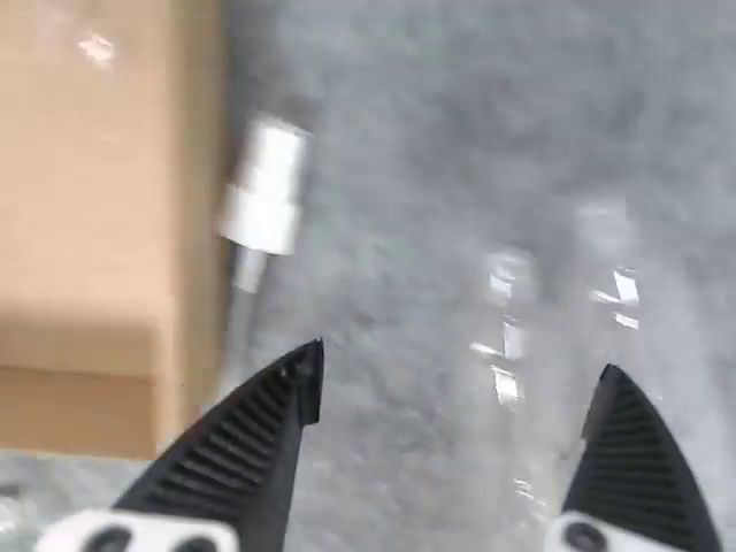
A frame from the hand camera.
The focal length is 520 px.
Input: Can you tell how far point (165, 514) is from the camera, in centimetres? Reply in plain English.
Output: Measured from the camera, point (165, 514) is 8 centimetres away.
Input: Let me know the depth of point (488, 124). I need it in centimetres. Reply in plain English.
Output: Along the camera's viewing axis, point (488, 124) is 18 centimetres out.
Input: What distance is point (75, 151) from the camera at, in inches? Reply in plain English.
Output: The range from the camera to point (75, 151) is 7 inches.
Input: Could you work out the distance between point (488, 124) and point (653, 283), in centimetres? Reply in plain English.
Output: A straight line from point (488, 124) to point (653, 283) would be 9 centimetres long.
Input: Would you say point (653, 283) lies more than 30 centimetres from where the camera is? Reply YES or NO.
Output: NO.
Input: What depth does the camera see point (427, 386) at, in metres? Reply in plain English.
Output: The depth of point (427, 386) is 0.20 metres.
